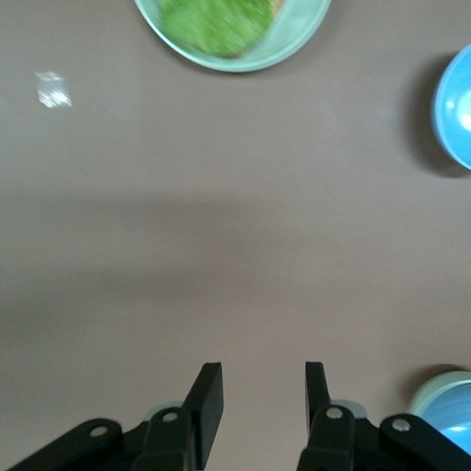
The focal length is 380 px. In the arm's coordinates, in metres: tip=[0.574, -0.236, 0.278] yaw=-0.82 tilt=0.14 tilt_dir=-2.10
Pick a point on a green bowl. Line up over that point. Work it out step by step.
Green bowl: pixel (298, 19)
Going straight down, the gripper lands at: (268, 239)
Gap right in the image ≈ 0.037 m
Gap up in the image ≈ 0.230 m
Image right, in the arm's axes = (cos(yaw), sin(yaw)) = (cos(-0.82), sin(-0.82)) = (0.682, -0.731)
Image up, in the arm's axes = (-sin(yaw), cos(yaw)) = (0.731, 0.682)
Move = gap right × image right + gap up × image up = 0.037 × (0.682, -0.731) + 0.230 × (0.731, 0.682) = (0.193, 0.130) m
Goal = tip + move = (0.574, -0.236) + (0.193, 0.130) = (0.767, -0.106) m
Distance to move = √(0.193² + 0.130²) = 0.233 m
Lined up before moving (within 0.02 m)? 0.233 ≥ 0.02, so no
